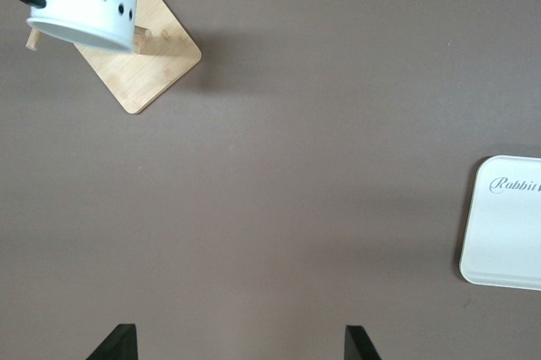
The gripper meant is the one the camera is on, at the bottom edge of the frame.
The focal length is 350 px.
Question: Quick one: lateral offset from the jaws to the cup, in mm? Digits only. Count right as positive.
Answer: -145

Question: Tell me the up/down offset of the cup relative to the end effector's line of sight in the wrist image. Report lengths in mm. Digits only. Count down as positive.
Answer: -221

